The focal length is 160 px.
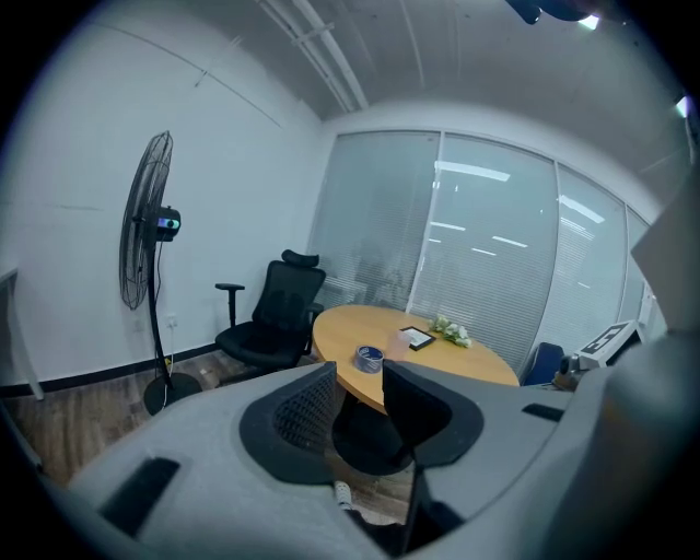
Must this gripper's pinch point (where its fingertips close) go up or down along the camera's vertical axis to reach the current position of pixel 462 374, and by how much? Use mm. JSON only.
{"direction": "down", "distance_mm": 290}

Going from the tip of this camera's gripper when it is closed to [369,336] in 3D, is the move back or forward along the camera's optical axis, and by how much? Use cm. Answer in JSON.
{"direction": "forward", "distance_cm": 57.1}

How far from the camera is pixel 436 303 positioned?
116.7cm

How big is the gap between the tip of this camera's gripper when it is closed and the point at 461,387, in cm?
6.7

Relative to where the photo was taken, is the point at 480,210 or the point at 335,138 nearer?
the point at 480,210

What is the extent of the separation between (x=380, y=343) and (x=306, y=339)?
0.664 m

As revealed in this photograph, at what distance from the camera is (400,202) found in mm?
1256

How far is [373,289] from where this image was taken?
136.6 cm

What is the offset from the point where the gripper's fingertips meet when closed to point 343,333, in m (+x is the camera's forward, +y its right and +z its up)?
(0.548, -0.052, -0.165)

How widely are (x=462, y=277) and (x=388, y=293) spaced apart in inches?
22.65

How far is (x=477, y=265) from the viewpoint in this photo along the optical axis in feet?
3.430

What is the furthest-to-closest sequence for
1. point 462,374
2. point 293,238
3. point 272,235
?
point 293,238 > point 272,235 > point 462,374

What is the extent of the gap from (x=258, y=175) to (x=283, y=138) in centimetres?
46.4

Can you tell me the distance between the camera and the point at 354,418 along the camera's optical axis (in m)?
0.899

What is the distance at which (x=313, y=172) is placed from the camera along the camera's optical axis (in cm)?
154.1

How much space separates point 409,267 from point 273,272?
112.2 cm

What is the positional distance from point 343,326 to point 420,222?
990 mm

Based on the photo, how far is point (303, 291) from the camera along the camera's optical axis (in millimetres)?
1311

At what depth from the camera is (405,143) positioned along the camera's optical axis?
1.207m

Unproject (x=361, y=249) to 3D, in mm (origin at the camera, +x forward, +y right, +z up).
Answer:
(1400, 59, 258)

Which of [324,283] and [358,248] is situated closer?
[358,248]

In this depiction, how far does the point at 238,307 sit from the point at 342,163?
1681 mm

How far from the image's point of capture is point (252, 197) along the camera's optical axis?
1117 mm

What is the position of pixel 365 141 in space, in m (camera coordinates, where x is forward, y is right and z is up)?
(1.346, 0.110, 1.365)

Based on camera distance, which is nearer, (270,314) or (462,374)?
(462,374)

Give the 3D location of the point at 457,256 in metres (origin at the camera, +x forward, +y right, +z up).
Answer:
(1.101, 0.762, 0.174)

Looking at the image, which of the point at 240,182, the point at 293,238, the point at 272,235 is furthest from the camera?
the point at 293,238
